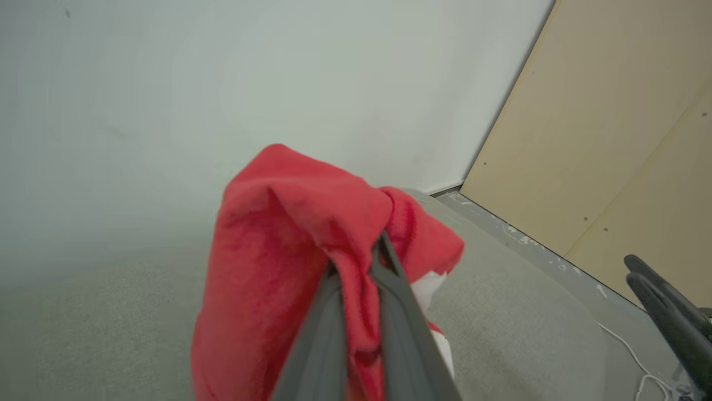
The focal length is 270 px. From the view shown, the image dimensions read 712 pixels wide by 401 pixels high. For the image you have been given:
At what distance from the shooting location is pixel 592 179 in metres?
1.005

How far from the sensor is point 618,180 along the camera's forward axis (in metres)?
0.947

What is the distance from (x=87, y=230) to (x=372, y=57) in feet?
2.170

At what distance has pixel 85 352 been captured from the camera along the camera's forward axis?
9.49 inches

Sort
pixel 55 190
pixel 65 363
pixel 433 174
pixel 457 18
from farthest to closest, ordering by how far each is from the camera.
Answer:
1. pixel 433 174
2. pixel 457 18
3. pixel 55 190
4. pixel 65 363

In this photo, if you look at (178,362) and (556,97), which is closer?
(178,362)

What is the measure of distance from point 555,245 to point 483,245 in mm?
856

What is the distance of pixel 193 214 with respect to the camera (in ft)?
1.886

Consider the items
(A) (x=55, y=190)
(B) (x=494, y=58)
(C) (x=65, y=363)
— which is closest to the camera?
(C) (x=65, y=363)

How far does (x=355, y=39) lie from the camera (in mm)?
598

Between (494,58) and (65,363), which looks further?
(494,58)

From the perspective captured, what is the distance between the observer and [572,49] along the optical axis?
3.175 ft

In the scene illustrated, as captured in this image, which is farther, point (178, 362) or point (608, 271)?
point (608, 271)

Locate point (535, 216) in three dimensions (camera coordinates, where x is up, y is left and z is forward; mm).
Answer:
(-104, -793, 1194)

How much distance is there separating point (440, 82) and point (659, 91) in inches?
27.46

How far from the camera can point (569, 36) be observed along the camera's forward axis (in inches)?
37.99

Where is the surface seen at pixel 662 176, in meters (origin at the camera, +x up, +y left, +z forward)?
(0.052, -1.018, 0.860)

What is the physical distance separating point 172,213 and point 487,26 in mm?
1005

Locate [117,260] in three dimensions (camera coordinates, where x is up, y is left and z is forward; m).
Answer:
(-0.132, 0.460, 0.522)

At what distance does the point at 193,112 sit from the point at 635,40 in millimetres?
1278

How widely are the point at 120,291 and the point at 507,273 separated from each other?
57.7cm

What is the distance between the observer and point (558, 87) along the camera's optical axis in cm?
102.4

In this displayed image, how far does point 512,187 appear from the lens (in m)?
1.241
